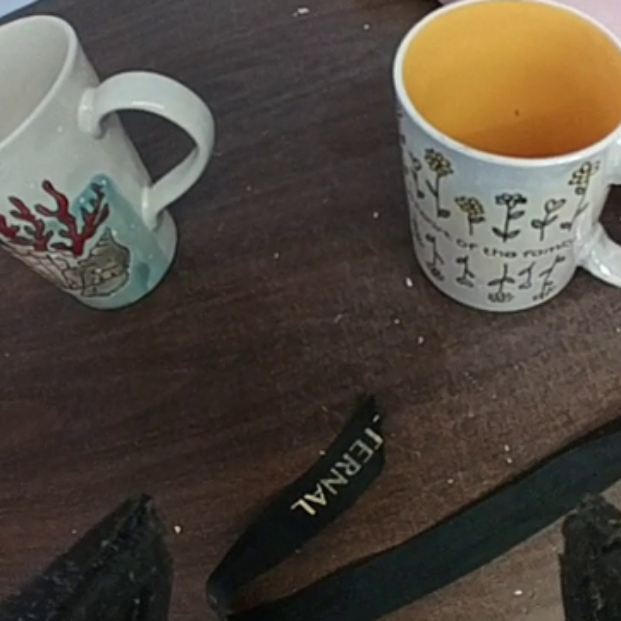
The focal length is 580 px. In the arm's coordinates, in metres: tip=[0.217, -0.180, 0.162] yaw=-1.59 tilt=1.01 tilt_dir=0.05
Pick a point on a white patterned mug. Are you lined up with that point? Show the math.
White patterned mug: pixel (518, 90)
Where the gripper would land if lowered straight down: (399, 553)
Gap right in the picture ~ 0.060 m
Gap up in the picture ~ 0.175 m
Picture right, in the arm's axes = (cos(yaw), sin(yaw)) = (cos(-1.59), sin(-1.59)) = (-0.019, -1.000)
Picture up, in the arm's axes = (-sin(yaw), cos(yaw)) = (1.000, -0.019)
Move = gap right * picture right + gap up * picture up = 0.060 * (-0.019, -1.000) + 0.175 * (1.000, -0.019) = (0.174, -0.063) m
Goal = tip + move = (0.217, -0.180) + (0.174, -0.063) = (0.391, -0.243) m
Distance to move = sqrt(0.174**2 + (-0.063)**2) = 0.185 m
Lined up (within 0.02 m)? 0.185 >= 0.02, so no
